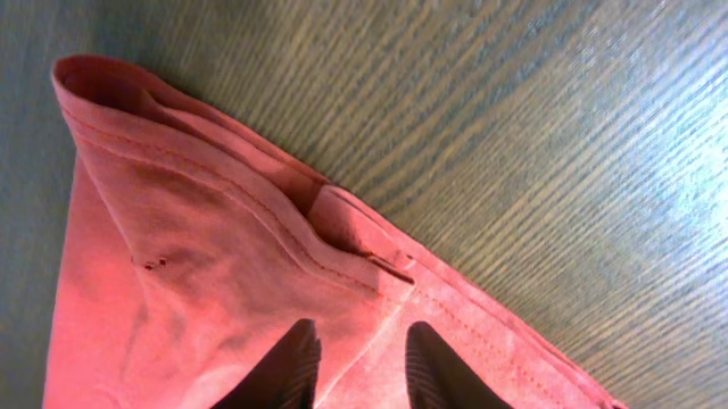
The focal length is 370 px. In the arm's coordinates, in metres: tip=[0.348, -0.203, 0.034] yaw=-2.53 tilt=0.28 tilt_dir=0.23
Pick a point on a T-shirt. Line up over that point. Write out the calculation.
T-shirt: pixel (225, 248)
Going straight down, the gripper lands at: (387, 274)
Gap right in the picture ≈ -0.062 m
Gap up in the picture ≈ 0.003 m
Picture right, in the arm's axes = (cos(yaw), sin(yaw)) = (cos(-2.53), sin(-2.53)) = (-0.819, -0.574)
Picture up, in the arm's axes = (-sin(yaw), cos(yaw)) = (0.574, -0.819)
Move = gap right × picture right + gap up × picture up = -0.062 × (-0.819, -0.574) + 0.003 × (0.574, -0.819) = (0.052, 0.033) m
New position = tip + move = (0.348, -0.203) + (0.052, 0.033) = (0.400, -0.170) m
Distance to move = √(0.052² + 0.033²) = 0.062 m
Already lined up (within 0.02 m)? 0.062 ≥ 0.02, so no
